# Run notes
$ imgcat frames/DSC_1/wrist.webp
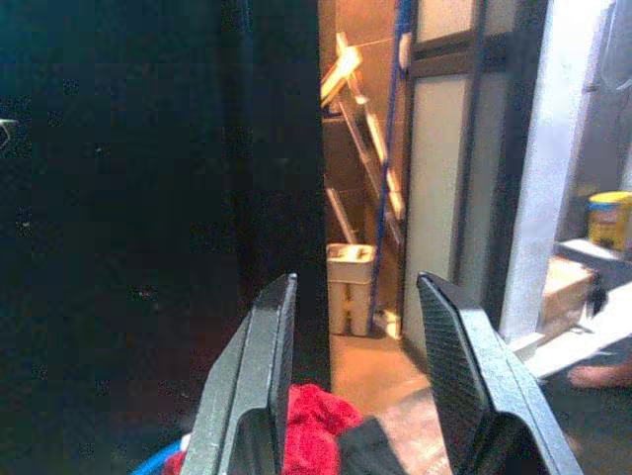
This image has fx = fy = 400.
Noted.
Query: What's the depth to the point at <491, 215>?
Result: approx. 107.7 centimeters
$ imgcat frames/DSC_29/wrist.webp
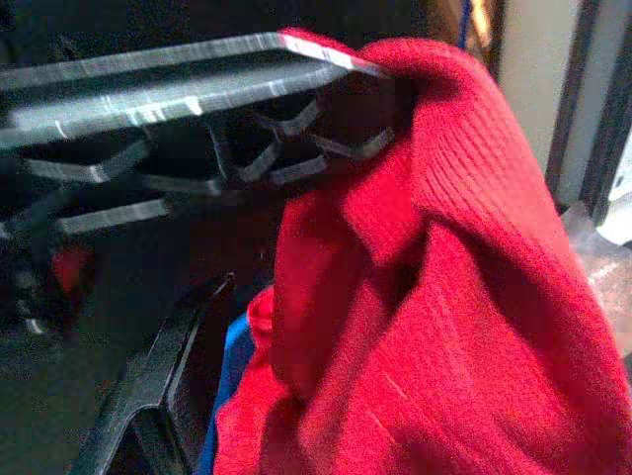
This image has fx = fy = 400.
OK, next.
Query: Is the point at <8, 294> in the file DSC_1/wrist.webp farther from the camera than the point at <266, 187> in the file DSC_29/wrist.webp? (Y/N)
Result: Y
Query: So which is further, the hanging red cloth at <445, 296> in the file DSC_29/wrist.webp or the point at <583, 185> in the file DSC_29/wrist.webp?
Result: the point at <583, 185> in the file DSC_29/wrist.webp
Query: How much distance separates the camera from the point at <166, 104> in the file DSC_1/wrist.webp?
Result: approx. 40.5 centimeters
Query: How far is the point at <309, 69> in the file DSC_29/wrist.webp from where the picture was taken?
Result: approx. 6.2 centimeters
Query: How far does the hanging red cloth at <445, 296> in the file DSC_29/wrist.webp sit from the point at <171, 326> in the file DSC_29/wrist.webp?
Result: approx. 5.5 centimeters
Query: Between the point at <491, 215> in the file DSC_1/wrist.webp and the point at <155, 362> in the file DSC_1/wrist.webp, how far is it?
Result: approx. 92.4 centimeters
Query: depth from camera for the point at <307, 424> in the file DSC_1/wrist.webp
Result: approx. 44.4 centimeters
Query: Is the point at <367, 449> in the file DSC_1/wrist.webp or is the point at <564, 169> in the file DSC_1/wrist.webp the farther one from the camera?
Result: the point at <564, 169> in the file DSC_1/wrist.webp
